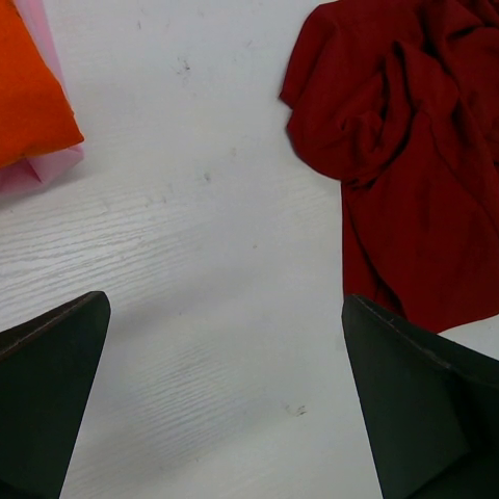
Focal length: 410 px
Distance between end-effector fingertips and the red cloth located at (435, 104)?
11.1 inches

